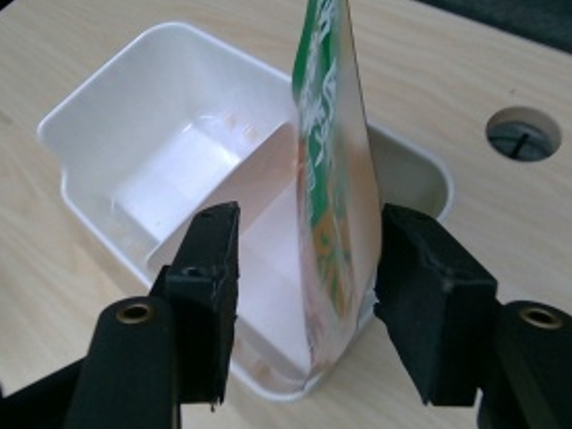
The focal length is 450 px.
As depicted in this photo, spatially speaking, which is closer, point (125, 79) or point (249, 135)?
point (125, 79)

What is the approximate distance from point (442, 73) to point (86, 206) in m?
0.292

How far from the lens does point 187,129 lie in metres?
0.371

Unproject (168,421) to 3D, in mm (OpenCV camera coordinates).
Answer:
(-13, 23, 49)

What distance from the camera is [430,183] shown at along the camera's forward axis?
23.6cm

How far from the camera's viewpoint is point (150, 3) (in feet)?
1.520

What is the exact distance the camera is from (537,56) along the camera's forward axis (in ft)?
1.164

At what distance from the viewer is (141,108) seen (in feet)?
1.094

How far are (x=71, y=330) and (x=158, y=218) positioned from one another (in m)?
0.100

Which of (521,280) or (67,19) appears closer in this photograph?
(521,280)

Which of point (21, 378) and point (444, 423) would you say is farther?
point (21, 378)

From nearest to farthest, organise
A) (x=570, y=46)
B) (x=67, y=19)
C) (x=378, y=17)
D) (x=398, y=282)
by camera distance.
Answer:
1. (x=398, y=282)
2. (x=378, y=17)
3. (x=67, y=19)
4. (x=570, y=46)

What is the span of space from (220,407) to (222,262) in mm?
231

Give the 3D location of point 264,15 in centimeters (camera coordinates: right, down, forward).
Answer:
(-2.1, -19.1, 42.6)

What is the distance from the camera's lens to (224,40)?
1.377 ft

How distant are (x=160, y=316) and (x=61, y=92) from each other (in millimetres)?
432

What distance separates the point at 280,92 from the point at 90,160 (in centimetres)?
15.0

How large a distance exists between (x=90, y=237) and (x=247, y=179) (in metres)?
0.146

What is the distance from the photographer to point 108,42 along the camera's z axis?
17.58 inches

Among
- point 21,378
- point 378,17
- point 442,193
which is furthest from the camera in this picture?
point 378,17

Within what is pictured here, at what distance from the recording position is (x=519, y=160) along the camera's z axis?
12.89 inches

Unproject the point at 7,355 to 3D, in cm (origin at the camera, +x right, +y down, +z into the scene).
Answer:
(-19.9, 10.1, 31.3)

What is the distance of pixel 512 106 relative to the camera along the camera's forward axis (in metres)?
0.339
